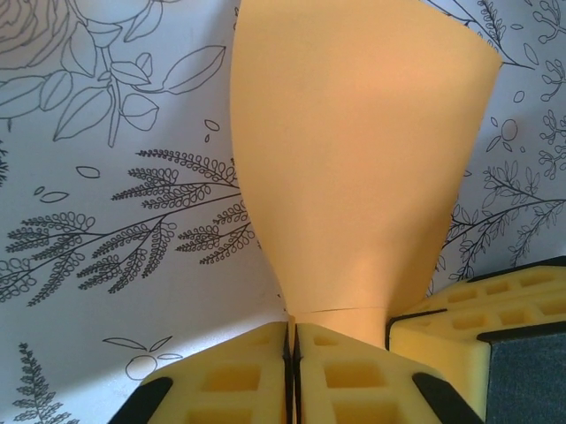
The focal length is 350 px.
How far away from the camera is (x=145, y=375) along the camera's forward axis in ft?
0.334

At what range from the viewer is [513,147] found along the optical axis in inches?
5.59

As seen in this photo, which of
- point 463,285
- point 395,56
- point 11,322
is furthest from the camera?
point 463,285

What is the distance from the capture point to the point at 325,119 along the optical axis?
10.6 cm

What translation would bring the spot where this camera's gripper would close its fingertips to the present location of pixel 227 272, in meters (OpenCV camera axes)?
(-0.020, -0.016, 0.013)

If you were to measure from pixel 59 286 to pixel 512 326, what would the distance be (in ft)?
0.410

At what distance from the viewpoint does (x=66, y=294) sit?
3.60 inches

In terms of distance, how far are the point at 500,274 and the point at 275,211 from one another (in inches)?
3.60

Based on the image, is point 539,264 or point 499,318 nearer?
point 499,318

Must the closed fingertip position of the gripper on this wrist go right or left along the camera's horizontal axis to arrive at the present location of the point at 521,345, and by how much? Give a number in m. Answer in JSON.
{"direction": "right", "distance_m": 0.060}

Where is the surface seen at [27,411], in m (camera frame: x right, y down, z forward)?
(-0.070, 0.054, 0.092)

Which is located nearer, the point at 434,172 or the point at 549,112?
the point at 434,172

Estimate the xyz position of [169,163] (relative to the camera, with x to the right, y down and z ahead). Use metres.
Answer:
(-0.032, -0.014, 0.096)

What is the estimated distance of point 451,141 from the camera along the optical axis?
0.415ft

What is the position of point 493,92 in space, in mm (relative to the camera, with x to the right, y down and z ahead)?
(82, -47, 134)

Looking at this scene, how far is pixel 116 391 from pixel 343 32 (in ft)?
0.412

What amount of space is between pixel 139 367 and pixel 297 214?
2.58 inches

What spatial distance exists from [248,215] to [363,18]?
69 mm

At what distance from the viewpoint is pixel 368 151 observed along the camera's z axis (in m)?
0.113

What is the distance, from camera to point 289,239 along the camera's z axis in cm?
11.0

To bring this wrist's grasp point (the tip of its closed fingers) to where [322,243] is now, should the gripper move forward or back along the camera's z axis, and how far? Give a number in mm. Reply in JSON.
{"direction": "forward", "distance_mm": 20}

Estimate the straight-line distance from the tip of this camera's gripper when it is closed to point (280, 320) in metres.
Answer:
0.022

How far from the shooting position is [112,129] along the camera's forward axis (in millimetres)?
90

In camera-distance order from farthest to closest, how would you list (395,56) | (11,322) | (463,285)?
(463,285) → (395,56) → (11,322)

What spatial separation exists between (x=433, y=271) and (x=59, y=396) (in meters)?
0.131

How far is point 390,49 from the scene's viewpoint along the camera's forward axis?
0.358ft
